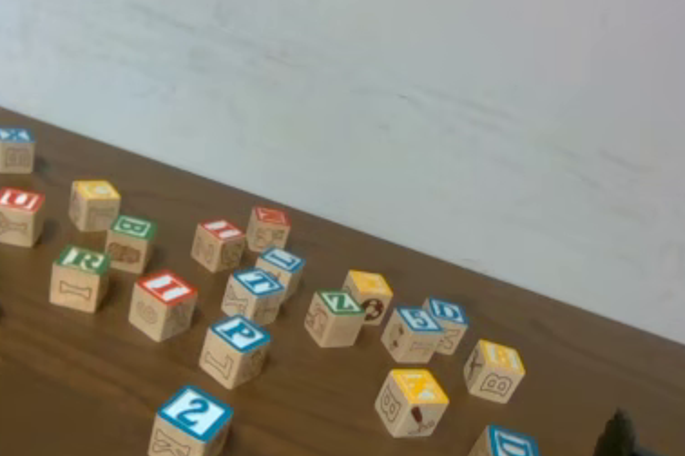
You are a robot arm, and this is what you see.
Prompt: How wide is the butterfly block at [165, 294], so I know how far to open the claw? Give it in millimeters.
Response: roughly 38 millimeters

